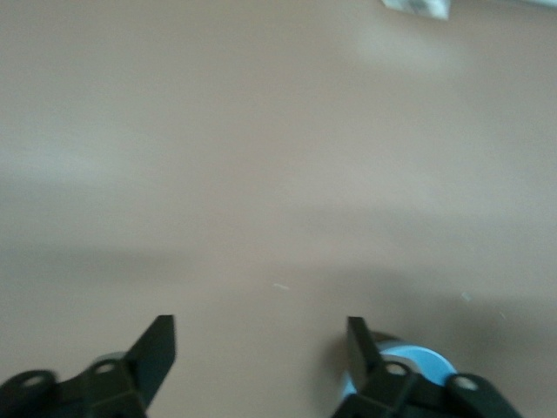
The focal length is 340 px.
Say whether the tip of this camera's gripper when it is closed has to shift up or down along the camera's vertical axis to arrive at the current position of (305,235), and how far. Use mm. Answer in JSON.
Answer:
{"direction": "up", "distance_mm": 37}

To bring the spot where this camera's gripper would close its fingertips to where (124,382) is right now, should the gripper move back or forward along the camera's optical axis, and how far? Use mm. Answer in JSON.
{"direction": "back", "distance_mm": 60}

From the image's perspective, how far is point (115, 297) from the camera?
13.98 inches

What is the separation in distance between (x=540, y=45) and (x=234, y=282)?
1.512ft

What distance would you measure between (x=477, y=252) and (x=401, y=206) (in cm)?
11.5

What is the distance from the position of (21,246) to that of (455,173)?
48.2 cm

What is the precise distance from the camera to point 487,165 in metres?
0.41

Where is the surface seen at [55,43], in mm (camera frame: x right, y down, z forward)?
(-224, -168, 332)

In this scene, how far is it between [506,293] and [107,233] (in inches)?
18.70

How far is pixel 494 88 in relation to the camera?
40.1 cm

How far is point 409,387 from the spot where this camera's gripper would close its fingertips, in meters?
0.08

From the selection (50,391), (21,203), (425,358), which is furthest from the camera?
(425,358)

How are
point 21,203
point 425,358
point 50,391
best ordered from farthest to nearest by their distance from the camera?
point 425,358
point 21,203
point 50,391

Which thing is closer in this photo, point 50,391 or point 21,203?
point 50,391

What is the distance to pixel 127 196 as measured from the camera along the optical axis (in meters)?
0.35

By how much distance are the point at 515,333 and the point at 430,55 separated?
1.179 feet

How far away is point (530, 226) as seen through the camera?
0.42 metres

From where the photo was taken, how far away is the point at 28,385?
10.0cm

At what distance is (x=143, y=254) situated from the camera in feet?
1.17

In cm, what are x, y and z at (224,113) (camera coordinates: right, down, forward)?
(-6.1, -10.6, 35.9)

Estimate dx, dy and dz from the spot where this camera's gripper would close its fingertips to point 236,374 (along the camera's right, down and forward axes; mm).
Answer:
(-40, 121, 214)

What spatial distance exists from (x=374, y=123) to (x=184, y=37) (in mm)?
225

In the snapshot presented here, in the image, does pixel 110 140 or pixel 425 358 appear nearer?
pixel 110 140

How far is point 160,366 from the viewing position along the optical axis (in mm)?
137

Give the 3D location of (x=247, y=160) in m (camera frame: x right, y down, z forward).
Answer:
(-0.036, -0.056, 0.365)

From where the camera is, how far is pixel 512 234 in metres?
0.41
